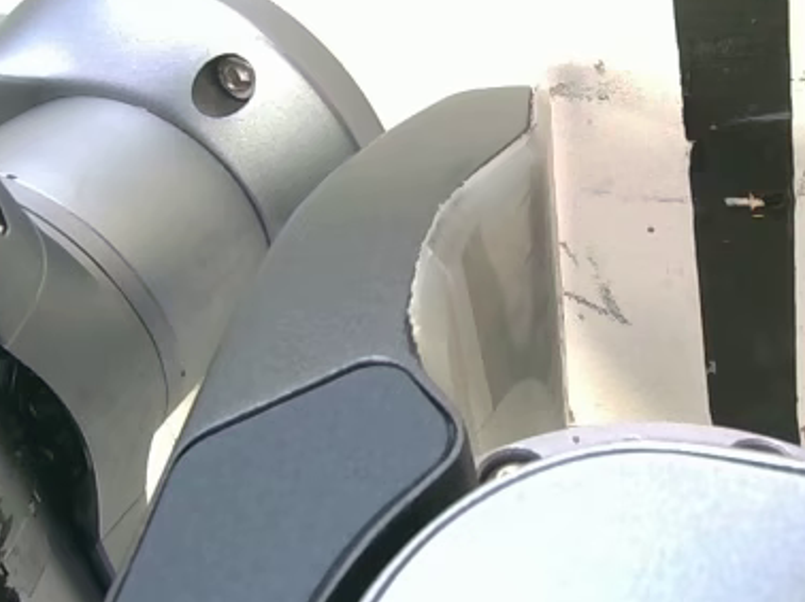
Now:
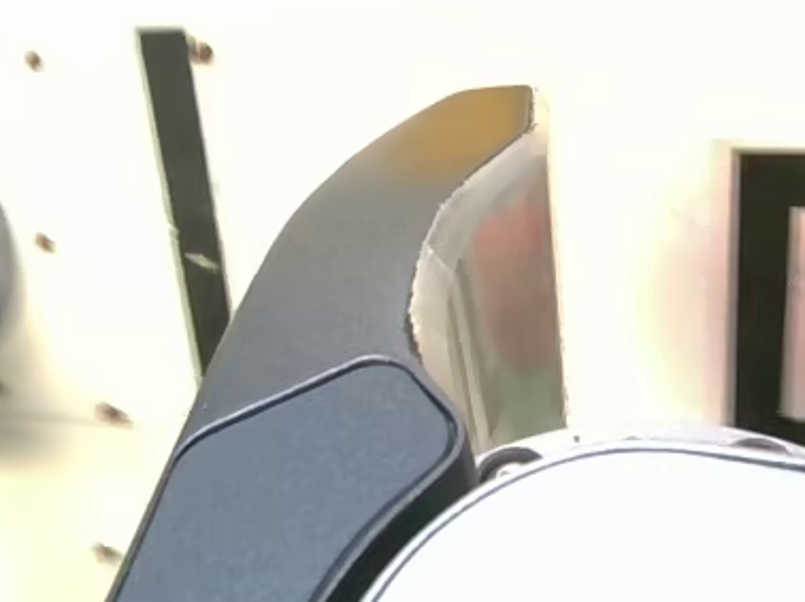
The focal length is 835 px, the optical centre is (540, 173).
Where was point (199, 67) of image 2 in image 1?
out of view
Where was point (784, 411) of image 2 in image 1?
out of view
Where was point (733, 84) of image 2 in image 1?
out of view
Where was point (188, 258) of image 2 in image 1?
[718, 196]
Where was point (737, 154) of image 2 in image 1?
out of view
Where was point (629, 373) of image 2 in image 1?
out of view
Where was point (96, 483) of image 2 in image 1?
hidden
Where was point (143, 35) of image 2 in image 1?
out of view
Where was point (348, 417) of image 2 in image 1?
on the gripper
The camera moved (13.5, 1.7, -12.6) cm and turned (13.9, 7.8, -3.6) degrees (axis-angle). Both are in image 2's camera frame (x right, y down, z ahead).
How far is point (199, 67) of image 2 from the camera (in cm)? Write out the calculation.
Match in image 1: out of view, so can't triangulate
Estimated depth: about 27.0 cm
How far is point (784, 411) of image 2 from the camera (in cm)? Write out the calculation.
Match in image 1: out of view, so can't triangulate
Estimated depth: about 26.5 cm
